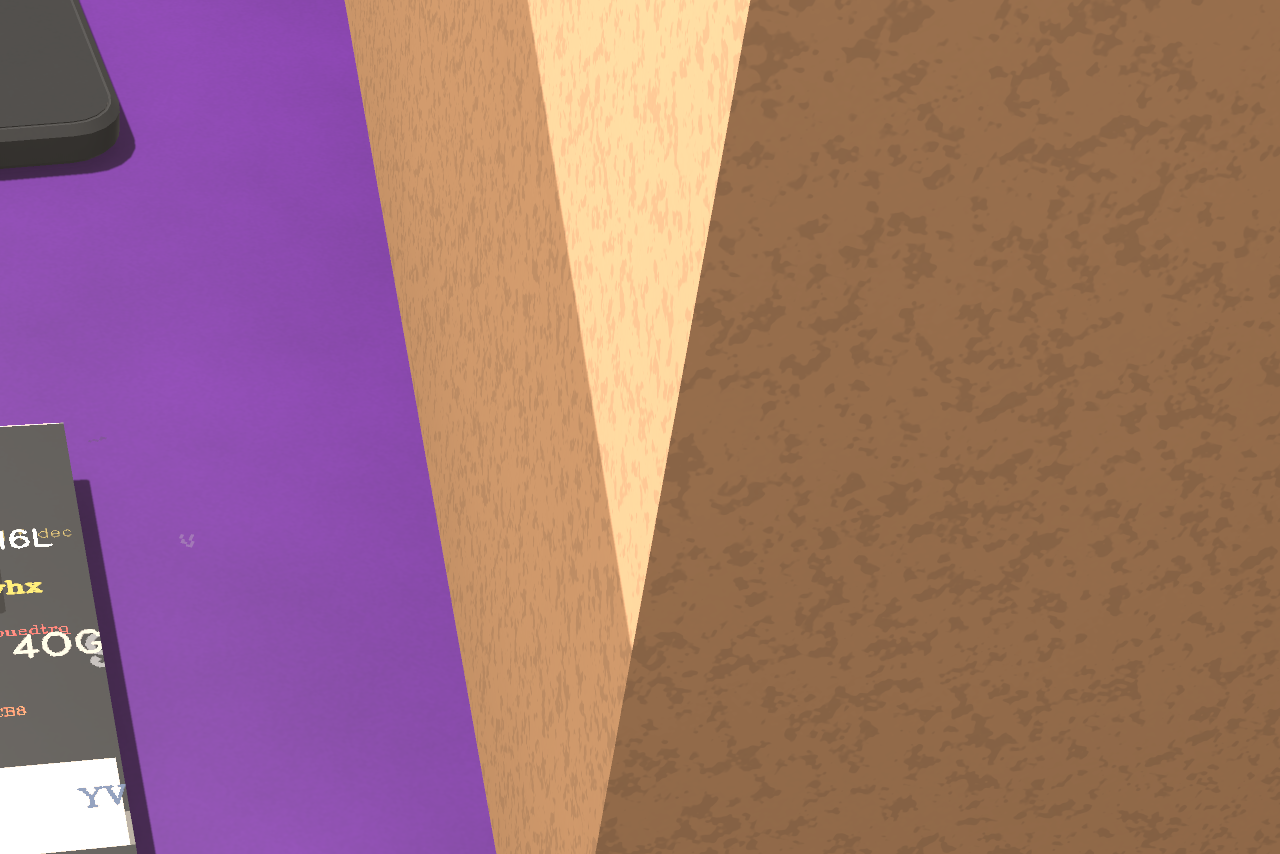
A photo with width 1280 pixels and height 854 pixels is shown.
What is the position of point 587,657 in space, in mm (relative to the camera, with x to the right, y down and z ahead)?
(-6, 26, 320)

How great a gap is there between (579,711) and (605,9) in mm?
79

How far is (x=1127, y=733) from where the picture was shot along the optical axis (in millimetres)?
318

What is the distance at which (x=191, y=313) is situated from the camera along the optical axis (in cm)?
46.4

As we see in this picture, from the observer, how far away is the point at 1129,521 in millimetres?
297

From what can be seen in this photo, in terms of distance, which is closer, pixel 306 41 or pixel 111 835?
pixel 111 835

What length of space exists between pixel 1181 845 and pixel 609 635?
0.076 metres

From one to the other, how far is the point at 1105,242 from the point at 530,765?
11.7 centimetres

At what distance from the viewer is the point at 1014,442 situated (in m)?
0.287

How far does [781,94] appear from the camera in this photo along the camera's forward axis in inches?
10.07

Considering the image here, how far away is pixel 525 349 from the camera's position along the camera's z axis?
0.357 meters

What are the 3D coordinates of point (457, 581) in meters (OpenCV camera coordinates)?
(-0.026, 0.022, 0.412)

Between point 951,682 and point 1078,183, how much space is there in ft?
0.213

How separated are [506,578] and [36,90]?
170mm

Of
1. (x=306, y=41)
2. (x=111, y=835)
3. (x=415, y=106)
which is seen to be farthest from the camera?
(x=306, y=41)

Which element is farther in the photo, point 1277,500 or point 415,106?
point 415,106

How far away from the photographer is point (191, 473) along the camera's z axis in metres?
0.432

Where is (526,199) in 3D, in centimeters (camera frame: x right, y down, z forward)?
(-1.4, -2.9, 35.6)

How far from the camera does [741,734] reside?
30.7 centimetres

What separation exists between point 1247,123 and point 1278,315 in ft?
0.080

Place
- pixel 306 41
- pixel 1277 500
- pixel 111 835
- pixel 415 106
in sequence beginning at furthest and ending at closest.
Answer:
pixel 306 41 → pixel 415 106 → pixel 111 835 → pixel 1277 500

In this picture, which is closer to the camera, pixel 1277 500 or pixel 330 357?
pixel 1277 500

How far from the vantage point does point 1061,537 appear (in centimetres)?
29.7
